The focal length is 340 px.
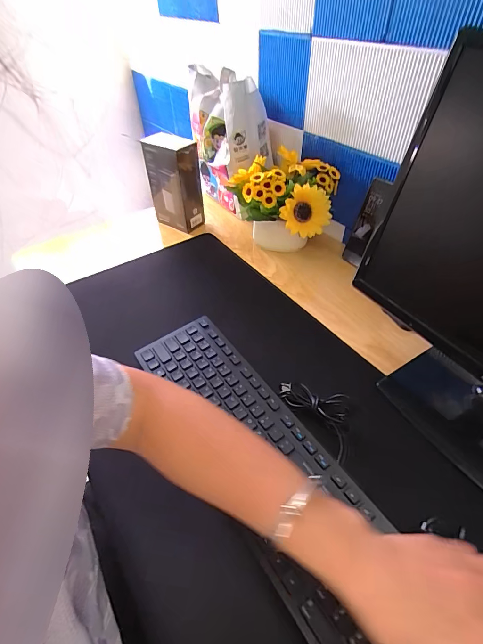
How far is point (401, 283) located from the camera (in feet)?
2.116

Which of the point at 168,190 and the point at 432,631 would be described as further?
the point at 168,190

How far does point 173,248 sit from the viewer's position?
0.730 metres

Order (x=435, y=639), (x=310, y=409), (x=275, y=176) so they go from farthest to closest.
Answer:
(x=275, y=176), (x=310, y=409), (x=435, y=639)

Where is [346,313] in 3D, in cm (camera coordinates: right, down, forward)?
(18.2, -1.4, 59.1)

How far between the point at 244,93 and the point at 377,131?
39.6 cm

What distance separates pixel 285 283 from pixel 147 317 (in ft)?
0.966

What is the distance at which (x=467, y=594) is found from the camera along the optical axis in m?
0.229

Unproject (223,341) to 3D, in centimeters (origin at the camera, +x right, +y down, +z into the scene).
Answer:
(-2.8, 3.0, 51.3)

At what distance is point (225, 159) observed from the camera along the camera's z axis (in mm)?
731

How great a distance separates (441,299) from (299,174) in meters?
0.353

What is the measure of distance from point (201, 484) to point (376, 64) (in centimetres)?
69.6

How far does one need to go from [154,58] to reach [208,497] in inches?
49.01

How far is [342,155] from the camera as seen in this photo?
65.0 centimetres

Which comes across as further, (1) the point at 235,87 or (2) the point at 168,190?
(2) the point at 168,190

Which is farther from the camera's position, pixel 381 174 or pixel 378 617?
pixel 381 174

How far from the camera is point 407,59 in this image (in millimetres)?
515

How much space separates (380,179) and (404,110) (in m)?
0.226

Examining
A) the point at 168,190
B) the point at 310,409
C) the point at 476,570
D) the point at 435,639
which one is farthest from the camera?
the point at 168,190

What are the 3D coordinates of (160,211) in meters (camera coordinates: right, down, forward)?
(-0.187, -0.255, 0.780)

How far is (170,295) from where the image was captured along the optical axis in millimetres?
700

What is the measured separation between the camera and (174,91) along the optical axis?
101.6 cm

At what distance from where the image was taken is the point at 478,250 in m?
0.536
